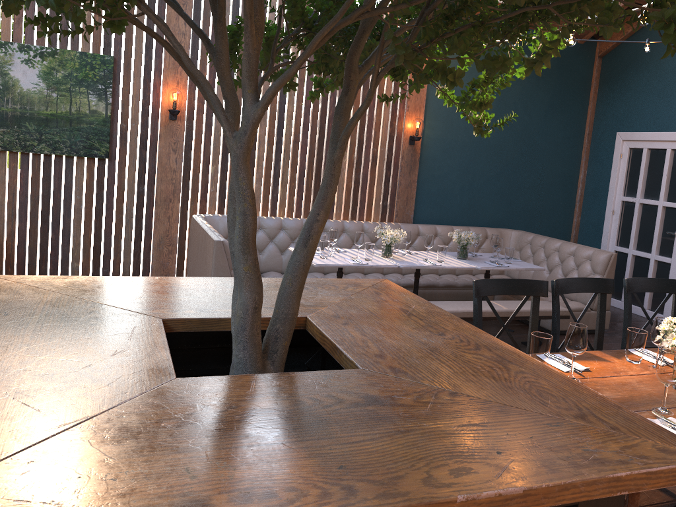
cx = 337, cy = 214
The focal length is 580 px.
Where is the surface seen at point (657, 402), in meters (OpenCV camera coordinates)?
(1.29, 0.76, 2.36)

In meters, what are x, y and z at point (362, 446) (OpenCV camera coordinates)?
(0.05, 0.49, 1.23)

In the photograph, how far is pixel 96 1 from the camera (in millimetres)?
1441

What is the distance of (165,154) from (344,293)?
396 centimetres

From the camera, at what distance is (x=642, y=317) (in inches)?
274

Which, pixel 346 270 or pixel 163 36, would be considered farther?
pixel 346 270

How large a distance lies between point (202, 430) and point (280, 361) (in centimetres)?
59

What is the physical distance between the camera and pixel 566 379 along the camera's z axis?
1.75 metres

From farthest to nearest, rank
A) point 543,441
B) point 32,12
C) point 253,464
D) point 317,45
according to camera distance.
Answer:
point 32,12 → point 317,45 → point 543,441 → point 253,464

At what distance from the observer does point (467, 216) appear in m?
7.41

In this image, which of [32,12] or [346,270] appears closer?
[32,12]

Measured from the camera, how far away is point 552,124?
769 cm

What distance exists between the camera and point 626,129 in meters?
7.36

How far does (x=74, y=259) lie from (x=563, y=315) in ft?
15.5

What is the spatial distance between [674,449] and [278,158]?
17.7ft

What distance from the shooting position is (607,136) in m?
7.63

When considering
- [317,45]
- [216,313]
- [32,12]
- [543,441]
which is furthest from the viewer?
[32,12]

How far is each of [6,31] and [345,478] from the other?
5.66 metres

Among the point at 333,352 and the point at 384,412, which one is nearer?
the point at 384,412

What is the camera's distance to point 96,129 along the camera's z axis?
566cm

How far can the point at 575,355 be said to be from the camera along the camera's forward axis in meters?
2.49

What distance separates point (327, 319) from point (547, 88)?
643cm

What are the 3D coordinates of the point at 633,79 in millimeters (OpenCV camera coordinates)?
(3689, -1680, 7293)
